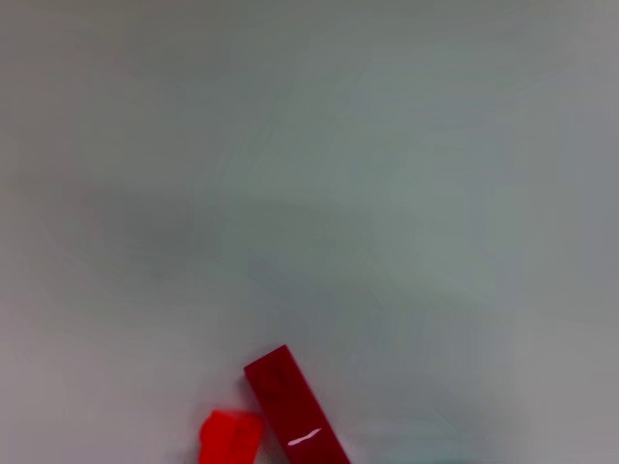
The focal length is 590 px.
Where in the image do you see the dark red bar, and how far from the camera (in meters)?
(292, 407), 0.177 meters

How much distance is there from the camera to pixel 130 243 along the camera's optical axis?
18.8cm

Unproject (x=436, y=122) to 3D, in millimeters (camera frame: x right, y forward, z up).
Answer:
(45, 201, 39)

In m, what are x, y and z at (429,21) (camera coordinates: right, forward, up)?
(0.044, 0.205, 0.074)

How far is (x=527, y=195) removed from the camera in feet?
0.66

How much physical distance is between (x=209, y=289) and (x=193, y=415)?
0.128ft

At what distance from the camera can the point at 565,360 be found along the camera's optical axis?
0.20m

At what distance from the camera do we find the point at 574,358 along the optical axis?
0.20 meters

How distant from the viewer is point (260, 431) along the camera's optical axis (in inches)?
7.02

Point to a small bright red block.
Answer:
(230,438)

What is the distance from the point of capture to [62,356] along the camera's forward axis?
0.18 metres

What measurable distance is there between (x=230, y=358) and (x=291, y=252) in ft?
0.13

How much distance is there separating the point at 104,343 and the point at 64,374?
0.049 feet

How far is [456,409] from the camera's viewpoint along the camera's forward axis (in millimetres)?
191

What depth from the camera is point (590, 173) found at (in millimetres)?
203

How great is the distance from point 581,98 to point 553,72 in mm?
13
